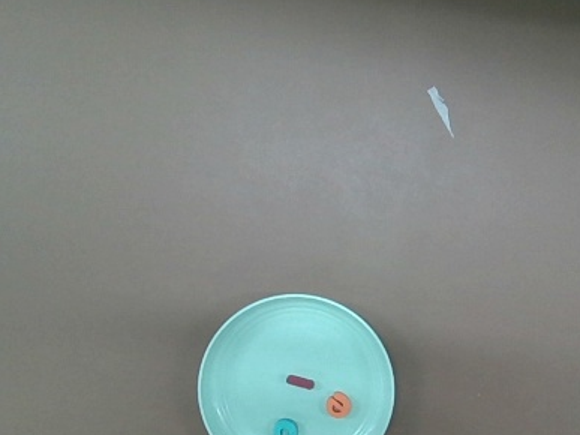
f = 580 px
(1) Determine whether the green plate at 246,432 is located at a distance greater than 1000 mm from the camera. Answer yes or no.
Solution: No
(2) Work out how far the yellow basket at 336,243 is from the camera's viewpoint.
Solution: This image doesn't seem to have a yellow basket in it.
